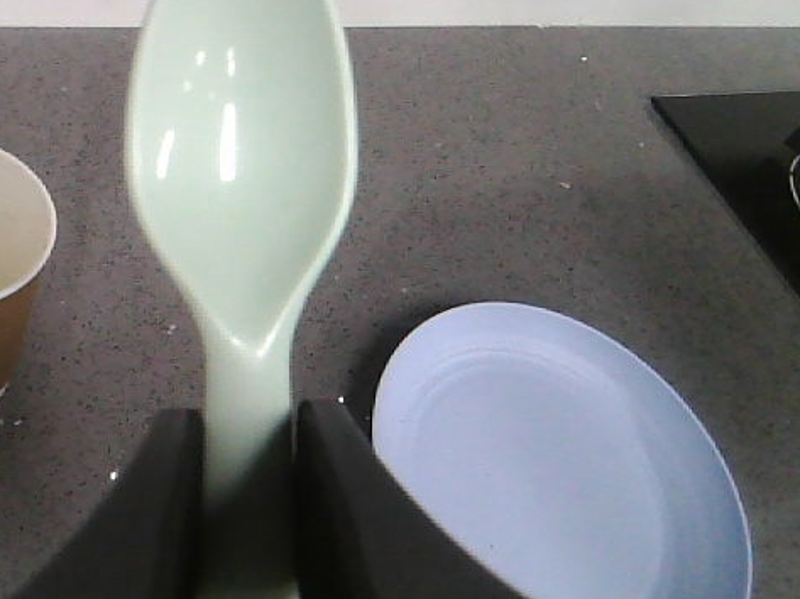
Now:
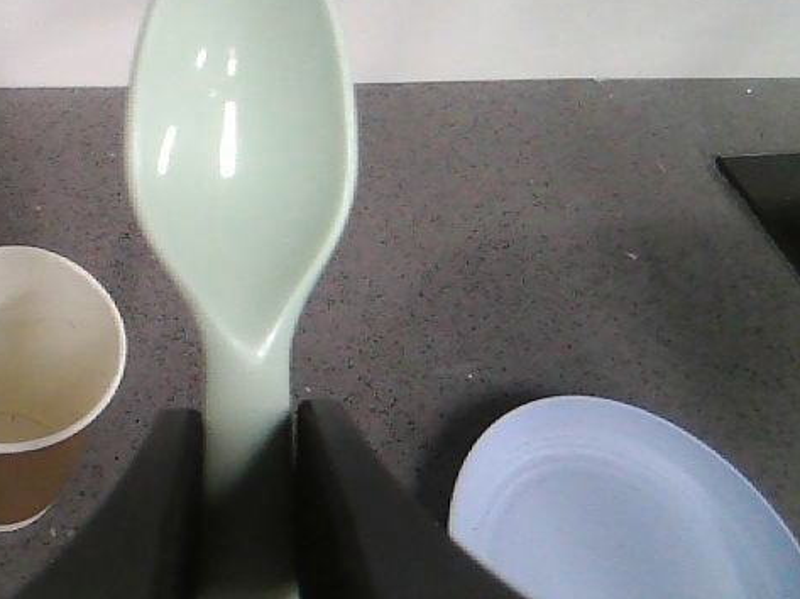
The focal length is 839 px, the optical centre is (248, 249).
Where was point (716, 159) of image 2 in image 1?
[651, 99]
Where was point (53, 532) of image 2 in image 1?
[1, 421]
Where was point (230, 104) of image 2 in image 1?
moved
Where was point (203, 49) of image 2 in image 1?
moved
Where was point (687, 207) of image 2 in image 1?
[621, 142]
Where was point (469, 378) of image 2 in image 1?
[403, 292]
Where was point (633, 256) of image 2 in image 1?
[566, 185]
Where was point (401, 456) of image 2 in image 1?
[335, 358]
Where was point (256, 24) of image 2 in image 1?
moved
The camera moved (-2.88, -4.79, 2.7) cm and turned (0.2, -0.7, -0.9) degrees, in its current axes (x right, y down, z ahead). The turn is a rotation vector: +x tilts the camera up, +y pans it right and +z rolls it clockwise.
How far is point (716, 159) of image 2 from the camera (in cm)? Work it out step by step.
In image 1: (651, 99)
Lens distortion: too large to triangulate
Estimated depth ≈ 73.0 cm
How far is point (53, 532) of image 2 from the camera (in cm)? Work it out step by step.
In image 1: (1, 421)
Lens distortion: small
Corrected for the turn = (1, 421) rotated by (-0.2, 0.7, 0.9) degrees = (9, 420)
Shift in y = 420 − 532 = -112 px
Pixels from centre = 420 − 249 = 171 px
Depth = (focal length × move down − pixels from centre × move ahead) / shift = (839 × (-4.79) − 171 × 2.7) / (-112) = (-4018.81 − 461.7) / (-112) = -4480.51 / (-112) = 40.0 cm
